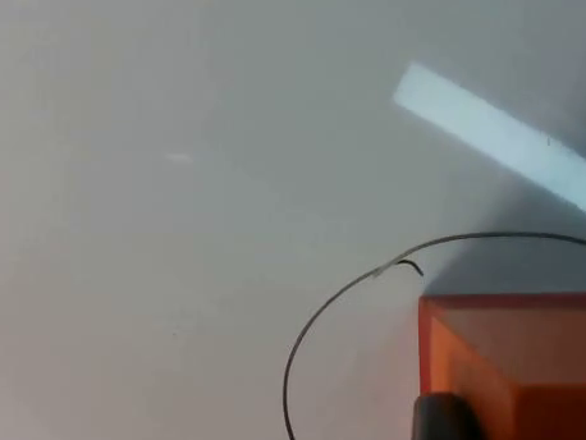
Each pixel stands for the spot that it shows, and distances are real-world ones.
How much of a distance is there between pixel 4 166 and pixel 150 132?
4.0 centimetres

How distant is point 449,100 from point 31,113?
0.113m

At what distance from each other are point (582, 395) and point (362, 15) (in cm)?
14.0

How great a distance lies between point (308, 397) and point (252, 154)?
6.7 centimetres

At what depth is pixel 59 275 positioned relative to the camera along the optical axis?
21.6 centimetres

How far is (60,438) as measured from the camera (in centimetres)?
21.5

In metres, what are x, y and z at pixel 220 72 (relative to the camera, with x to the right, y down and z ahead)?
(-0.019, -0.040, 0.215)

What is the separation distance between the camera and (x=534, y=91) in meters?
0.211

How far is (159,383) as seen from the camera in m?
0.214

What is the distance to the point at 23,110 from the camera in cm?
21.8

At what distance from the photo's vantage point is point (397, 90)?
0.212 meters

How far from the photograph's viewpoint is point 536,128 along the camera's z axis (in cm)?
21.0

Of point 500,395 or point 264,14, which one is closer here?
point 500,395

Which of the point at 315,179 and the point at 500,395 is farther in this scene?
the point at 315,179

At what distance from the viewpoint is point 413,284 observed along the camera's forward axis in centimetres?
21.1

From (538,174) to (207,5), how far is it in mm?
100

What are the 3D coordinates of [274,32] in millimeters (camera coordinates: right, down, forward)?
(-5, -51, 214)

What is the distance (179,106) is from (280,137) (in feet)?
0.094

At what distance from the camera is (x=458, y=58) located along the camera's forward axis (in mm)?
212

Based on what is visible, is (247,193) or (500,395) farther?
(247,193)

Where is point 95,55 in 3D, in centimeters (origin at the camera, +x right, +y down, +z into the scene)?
(-5.3, -4.4, 21.7)
